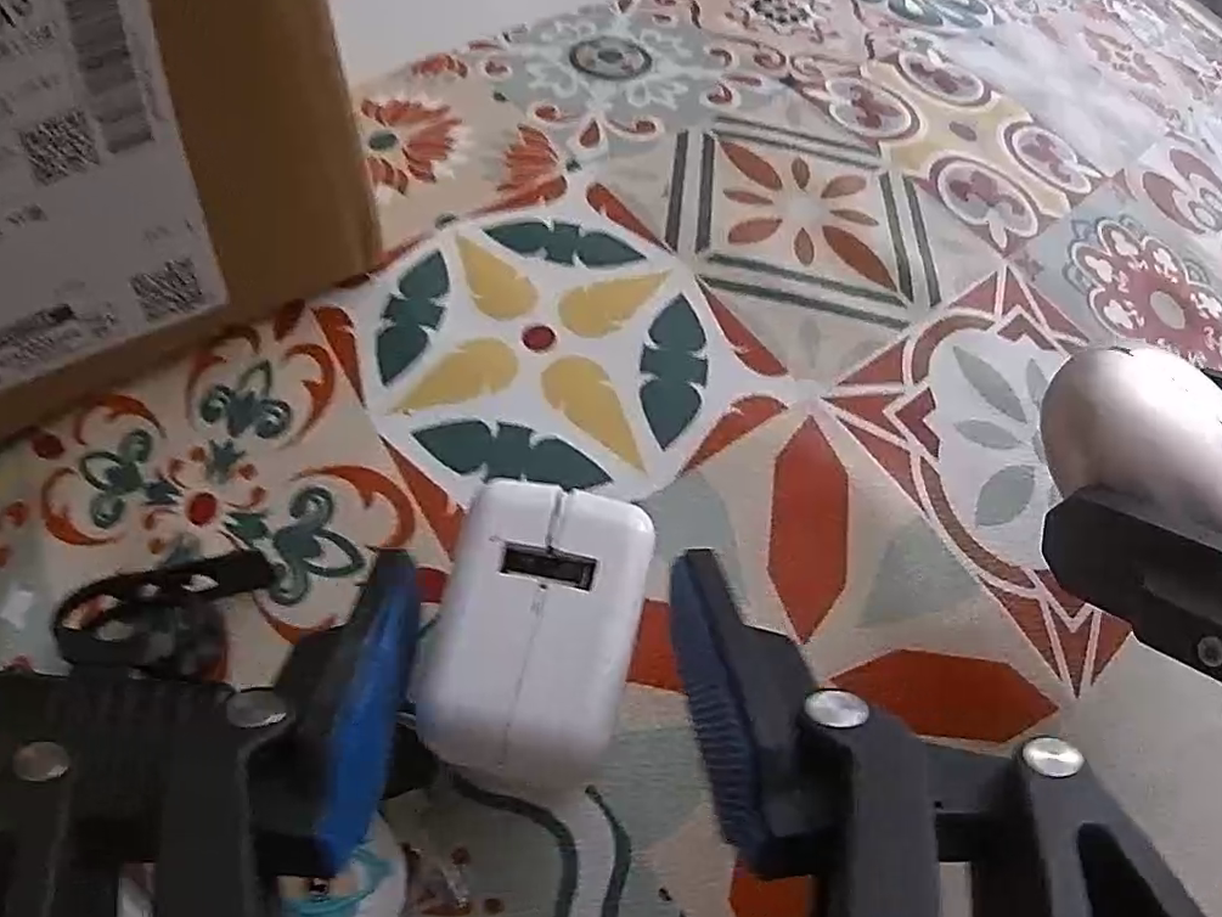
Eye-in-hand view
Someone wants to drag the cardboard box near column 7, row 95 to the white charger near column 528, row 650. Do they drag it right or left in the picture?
Right.

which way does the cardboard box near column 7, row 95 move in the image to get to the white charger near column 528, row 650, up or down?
Down.

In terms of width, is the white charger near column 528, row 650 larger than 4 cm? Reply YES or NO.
NO.

